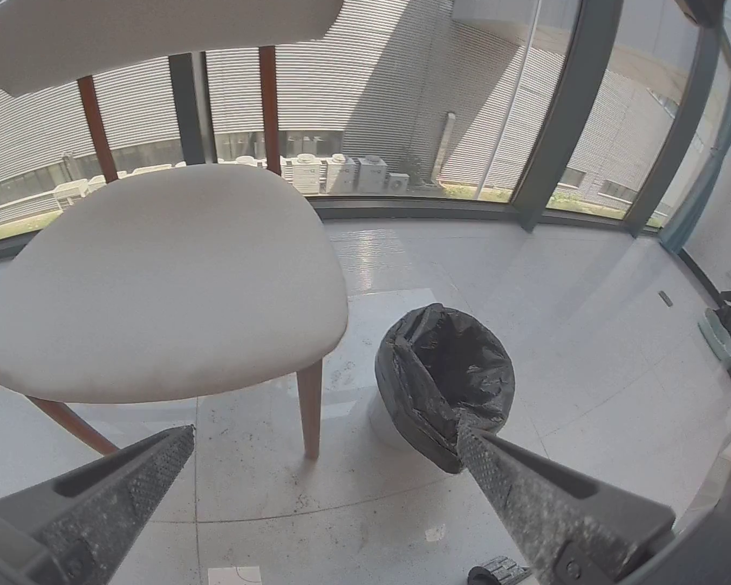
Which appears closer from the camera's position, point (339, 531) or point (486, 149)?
point (339, 531)

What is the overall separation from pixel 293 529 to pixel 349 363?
1.256 feet

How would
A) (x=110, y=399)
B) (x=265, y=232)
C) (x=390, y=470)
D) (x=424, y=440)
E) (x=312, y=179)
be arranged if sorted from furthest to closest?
1. (x=312, y=179)
2. (x=390, y=470)
3. (x=424, y=440)
4. (x=265, y=232)
5. (x=110, y=399)

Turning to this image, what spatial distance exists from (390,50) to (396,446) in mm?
1142

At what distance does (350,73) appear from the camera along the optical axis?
78.8 centimetres

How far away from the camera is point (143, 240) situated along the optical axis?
0.226 meters

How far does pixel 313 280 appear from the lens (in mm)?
233

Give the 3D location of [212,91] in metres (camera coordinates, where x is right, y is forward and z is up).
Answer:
(-0.455, 0.683, 0.645)

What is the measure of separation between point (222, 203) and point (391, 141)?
906 millimetres

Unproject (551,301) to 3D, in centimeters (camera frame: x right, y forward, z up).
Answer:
(72.1, 100.8, -3.4)

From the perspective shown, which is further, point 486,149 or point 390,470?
point 486,149

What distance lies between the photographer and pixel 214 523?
0.371 m

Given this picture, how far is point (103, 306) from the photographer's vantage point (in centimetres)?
16.9

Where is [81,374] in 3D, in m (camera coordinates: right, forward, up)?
(-0.205, 0.136, -0.062)

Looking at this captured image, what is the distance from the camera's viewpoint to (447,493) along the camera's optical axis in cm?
50.5

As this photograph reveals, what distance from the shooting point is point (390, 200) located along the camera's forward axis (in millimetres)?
1157

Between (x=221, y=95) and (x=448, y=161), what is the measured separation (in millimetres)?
918

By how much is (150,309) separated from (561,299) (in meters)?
1.284

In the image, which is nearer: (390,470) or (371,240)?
(390,470)

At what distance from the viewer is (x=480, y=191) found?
1312mm

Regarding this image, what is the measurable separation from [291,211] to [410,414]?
0.302m

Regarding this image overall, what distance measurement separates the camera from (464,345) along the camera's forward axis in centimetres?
51.5

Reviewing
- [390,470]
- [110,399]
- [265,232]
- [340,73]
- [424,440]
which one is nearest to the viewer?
[110,399]
